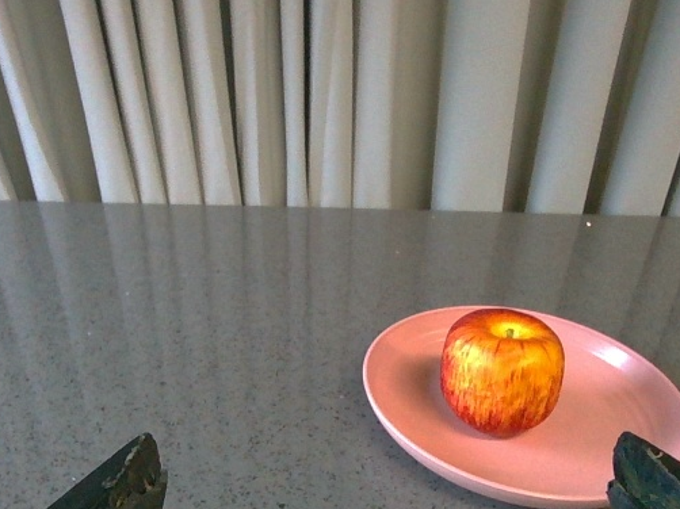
Question: Quick sanity check: is the apple closer than 9 cm to the end effector tips? Yes or no?
Answer: No

Question: Along the approach vector, what's the offset from the TCP to the plate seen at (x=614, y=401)? Use cm.
Answer: About 20.4 cm

Question: Would lining up on the plate mean heading right? Yes or no?
Answer: Yes

